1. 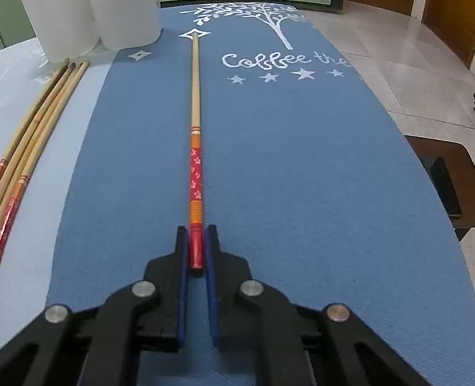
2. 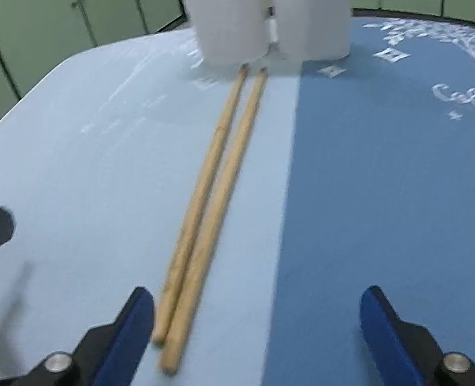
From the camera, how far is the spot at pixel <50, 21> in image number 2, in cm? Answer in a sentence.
The camera sees the spot at pixel <50, 21> in image number 2 at a depth of 132 cm.

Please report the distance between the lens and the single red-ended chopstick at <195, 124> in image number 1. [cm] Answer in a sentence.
The range from the camera to the single red-ended chopstick at <195, 124> in image number 1 is 17 cm.

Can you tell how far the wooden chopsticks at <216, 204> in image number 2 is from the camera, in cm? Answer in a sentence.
Relative to the camera, the wooden chopsticks at <216, 204> in image number 2 sits at a depth of 18 cm.

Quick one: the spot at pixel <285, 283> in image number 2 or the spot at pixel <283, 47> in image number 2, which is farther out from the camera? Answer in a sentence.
Comparing the spot at pixel <285, 283> in image number 2 and the spot at pixel <283, 47> in image number 2, the more distant object is the spot at pixel <283, 47> in image number 2.

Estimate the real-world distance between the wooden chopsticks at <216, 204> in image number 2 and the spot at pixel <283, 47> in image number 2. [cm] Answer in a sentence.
In the real scene, the wooden chopsticks at <216, 204> in image number 2 and the spot at pixel <283, 47> in image number 2 are separated by 19 cm, point to point.

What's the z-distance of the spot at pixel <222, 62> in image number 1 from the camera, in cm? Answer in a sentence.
The spot at pixel <222, 62> in image number 1 appears at a camera distance of 22 cm.

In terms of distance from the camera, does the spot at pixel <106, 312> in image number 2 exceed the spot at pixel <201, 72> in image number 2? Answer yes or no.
No

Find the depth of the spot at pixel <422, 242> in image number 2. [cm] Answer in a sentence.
The spot at pixel <422, 242> in image number 2 appears at a camera distance of 15 cm.

